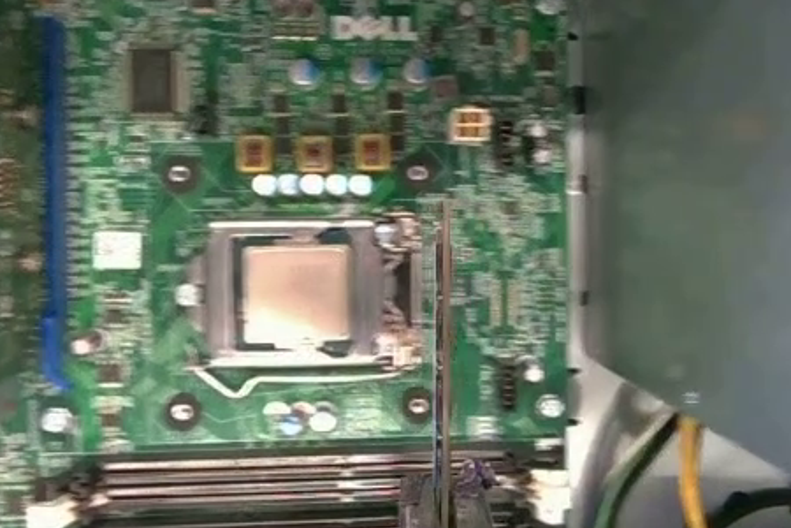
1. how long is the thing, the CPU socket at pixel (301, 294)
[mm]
I make the CPU socket at pixel (301, 294) about 68 millimetres.
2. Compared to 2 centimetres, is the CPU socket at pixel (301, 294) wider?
yes
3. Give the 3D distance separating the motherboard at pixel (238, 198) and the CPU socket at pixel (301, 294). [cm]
~3.6 centimetres
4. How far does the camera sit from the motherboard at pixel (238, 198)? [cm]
Maybe 21.9 centimetres.
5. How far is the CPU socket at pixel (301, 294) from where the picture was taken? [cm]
21.7 centimetres from the camera.
